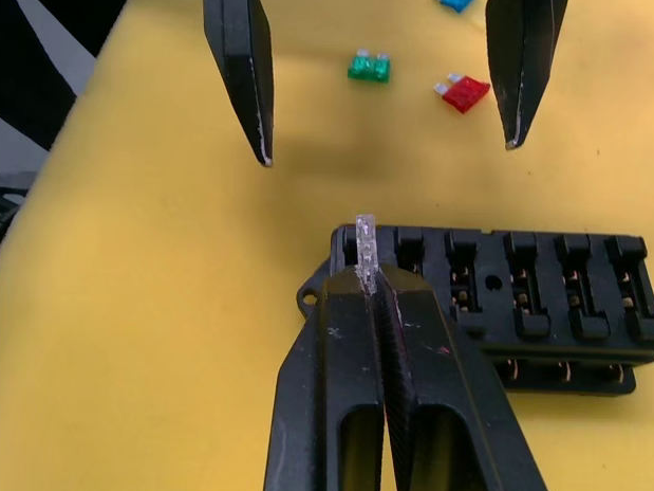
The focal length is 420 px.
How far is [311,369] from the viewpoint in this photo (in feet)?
0.211

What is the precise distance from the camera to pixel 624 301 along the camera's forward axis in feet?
0.363

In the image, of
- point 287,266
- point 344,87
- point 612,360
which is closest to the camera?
point 612,360

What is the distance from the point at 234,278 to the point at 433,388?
93 mm

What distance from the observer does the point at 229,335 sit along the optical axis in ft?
0.429

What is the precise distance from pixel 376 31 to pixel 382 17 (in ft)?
0.034

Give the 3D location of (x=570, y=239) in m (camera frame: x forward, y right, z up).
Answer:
(0.114, 0.068, 0.002)

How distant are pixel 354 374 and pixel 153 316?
0.311ft

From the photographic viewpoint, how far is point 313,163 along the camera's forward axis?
16.1cm

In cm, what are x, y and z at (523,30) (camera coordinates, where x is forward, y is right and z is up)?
(11.3, 5.5, 6.0)

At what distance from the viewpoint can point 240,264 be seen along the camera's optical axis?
0.465 ft

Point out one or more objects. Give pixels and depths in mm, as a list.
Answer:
- pale grey fuse [366,240]: 110 mm

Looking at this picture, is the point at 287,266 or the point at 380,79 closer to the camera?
the point at 287,266

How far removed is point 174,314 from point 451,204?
0.341 ft

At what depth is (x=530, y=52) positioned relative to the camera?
11.2 cm

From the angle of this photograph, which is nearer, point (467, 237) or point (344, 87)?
point (467, 237)

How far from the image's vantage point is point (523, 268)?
0.116 m

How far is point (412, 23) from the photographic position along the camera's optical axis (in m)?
0.197
